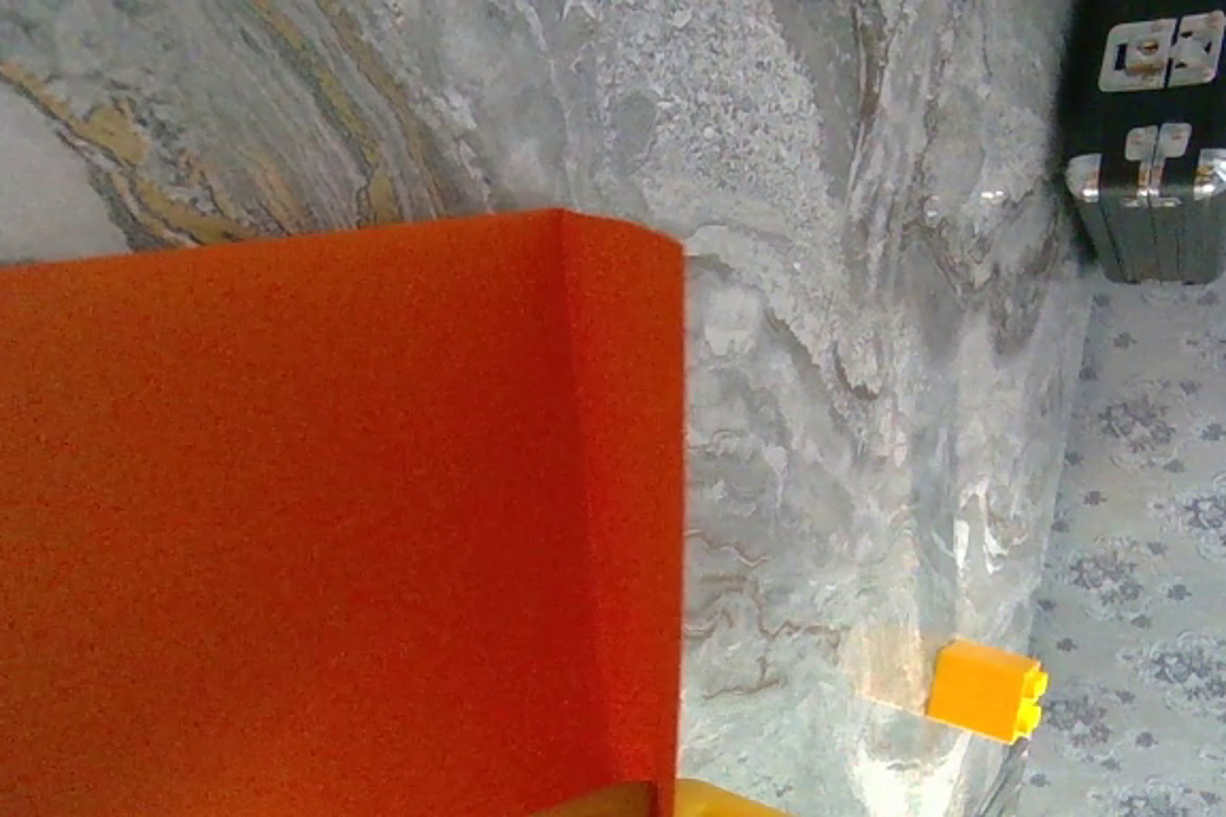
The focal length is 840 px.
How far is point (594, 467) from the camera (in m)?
0.13
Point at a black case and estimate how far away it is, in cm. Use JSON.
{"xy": [1167, 75], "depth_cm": 33.4}
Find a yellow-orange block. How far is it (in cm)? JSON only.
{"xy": [986, 690], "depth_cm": 36.6}
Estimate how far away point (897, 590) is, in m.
0.31
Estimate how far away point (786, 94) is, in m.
0.18
